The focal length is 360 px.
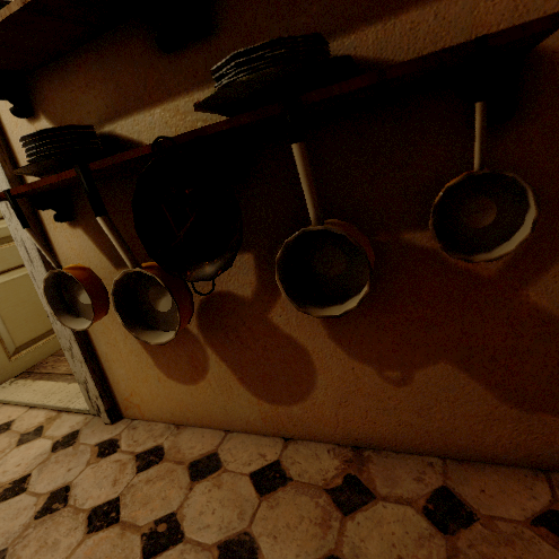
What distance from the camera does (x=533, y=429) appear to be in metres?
1.11

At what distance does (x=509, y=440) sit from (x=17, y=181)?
202cm

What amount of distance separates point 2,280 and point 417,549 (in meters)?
2.91

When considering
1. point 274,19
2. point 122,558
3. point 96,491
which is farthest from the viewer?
point 96,491

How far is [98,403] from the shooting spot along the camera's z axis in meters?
1.72

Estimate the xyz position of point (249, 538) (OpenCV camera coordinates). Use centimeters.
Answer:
(-10, 79, 106)

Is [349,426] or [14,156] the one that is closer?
[349,426]

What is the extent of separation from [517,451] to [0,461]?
7.14 ft

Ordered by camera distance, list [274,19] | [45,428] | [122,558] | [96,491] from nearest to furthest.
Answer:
1. [274,19]
2. [122,558]
3. [96,491]
4. [45,428]

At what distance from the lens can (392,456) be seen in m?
1.27

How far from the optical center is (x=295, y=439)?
143 centimetres

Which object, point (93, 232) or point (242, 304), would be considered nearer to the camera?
point (242, 304)

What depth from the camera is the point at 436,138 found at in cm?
94

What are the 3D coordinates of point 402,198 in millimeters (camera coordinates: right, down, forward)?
(324, -214, 1008)

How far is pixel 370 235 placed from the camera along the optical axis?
3.50 feet

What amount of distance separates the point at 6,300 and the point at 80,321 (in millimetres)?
1659

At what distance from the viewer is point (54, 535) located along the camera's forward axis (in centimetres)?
117

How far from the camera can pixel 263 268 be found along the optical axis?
1.22m

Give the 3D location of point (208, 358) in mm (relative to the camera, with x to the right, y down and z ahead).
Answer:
(-296, 326, 1445)

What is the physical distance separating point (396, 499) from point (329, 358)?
0.47 meters

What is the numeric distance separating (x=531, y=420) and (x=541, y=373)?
165mm

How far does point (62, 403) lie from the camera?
1981 millimetres

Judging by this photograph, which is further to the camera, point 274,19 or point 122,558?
point 122,558
